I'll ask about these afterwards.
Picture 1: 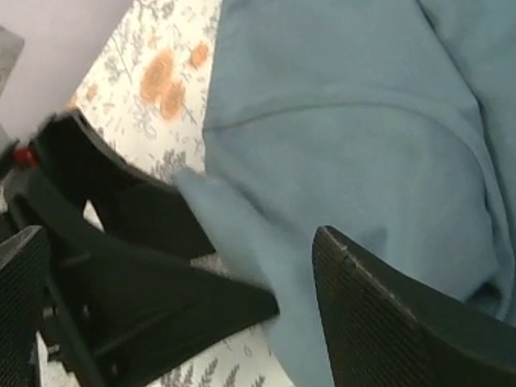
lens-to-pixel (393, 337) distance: 0.095 metres.
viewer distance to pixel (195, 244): 0.327 metres.
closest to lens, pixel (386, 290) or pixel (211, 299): Pixel (386, 290).
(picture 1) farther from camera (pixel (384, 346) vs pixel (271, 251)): Pixel (271, 251).
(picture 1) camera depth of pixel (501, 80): 0.249 metres.
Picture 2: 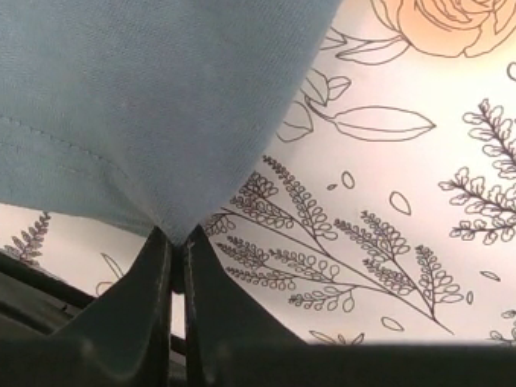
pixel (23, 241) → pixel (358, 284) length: 0.089 metres.
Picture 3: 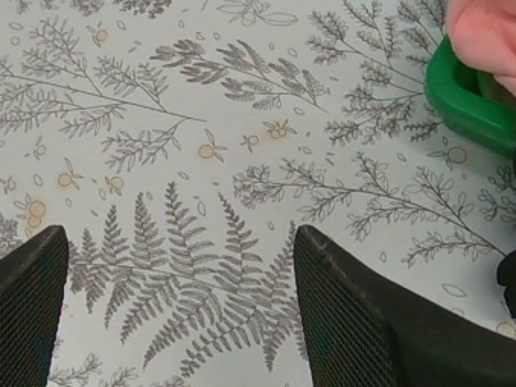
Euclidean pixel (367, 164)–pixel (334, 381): 0.228 metres.
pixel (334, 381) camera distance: 0.114 metres.
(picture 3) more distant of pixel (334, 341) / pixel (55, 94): Pixel (55, 94).
